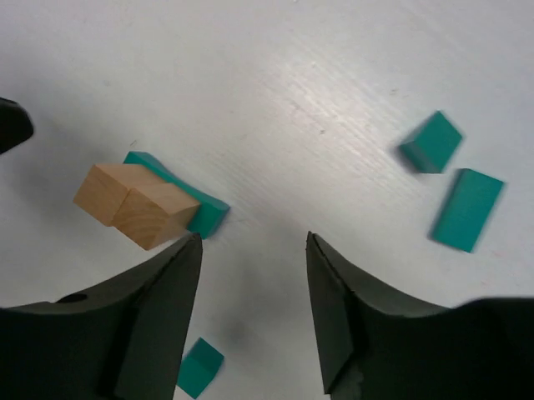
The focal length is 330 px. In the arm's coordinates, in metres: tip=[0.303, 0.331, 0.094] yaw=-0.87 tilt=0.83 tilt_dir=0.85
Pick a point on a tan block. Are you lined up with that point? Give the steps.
Tan block: at (154, 214)
Where the gripper would land if it went straight down: (277, 220)
Gap right in the picture ≈ -0.053 m
Gap up in the picture ≈ 0.010 m
Picture right, in the arm's axes = (cos(yaw), sin(yaw)) = (cos(-0.87), sin(-0.87)) = (0.645, -0.764)
Picture up, in the arm's axes = (-sin(yaw), cos(yaw)) = (0.764, 0.645)
Move = gap right · picture right + gap up · picture up = -0.053 · (0.645, -0.764) + 0.010 · (0.764, 0.645) = (-0.027, 0.047) m
Target = tip + move = (0.303, 0.331) + (-0.027, 0.047) = (0.276, 0.378) m
Length of the move = √((-0.027)² + 0.047²) = 0.054 m
Lined up (within 0.02 m)? 0.054 ≥ 0.02, so no
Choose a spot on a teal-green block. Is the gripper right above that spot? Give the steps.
Teal-green block: at (429, 147)
Where the gripper would land if it went straight down: (277, 220)
Gap right in the picture ≈ 0.090 m
Gap up in the picture ≈ 0.047 m
Picture right, in the arm's axes = (cos(yaw), sin(yaw)) = (cos(-0.87), sin(-0.87)) = (0.645, -0.764)
Picture up, in the arm's axes = (-sin(yaw), cos(yaw)) = (0.764, 0.645)
Move = gap right · picture right + gap up · picture up = 0.090 · (0.645, -0.764) + 0.047 · (0.764, 0.645) = (0.094, -0.038) m
Target = tip + move = (0.303, 0.331) + (0.094, -0.038) = (0.397, 0.293) m
Length of the move = √(0.094² + (-0.038)²) = 0.101 m
Lined up (within 0.02 m)? 0.101 ≥ 0.02, so no
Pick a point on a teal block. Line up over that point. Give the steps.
Teal block: at (476, 192)
Where the gripper would land if it went straight down: (277, 220)
Gap right in the picture ≈ 0.124 m
Gap up in the picture ≈ 0.022 m
Picture right, in the arm's axes = (cos(yaw), sin(yaw)) = (cos(-0.87), sin(-0.87)) = (0.645, -0.764)
Picture up, in the arm's axes = (-sin(yaw), cos(yaw)) = (0.764, 0.645)
Move = gap right · picture right + gap up · picture up = 0.124 · (0.645, -0.764) + 0.022 · (0.764, 0.645) = (0.097, -0.081) m
Target = tip + move = (0.303, 0.331) + (0.097, -0.081) = (0.400, 0.250) m
Length of the move = √(0.097² + (-0.081)²) = 0.126 m
Lined up to begin with (within 0.02 m)? 0.126 ≥ 0.02, so no
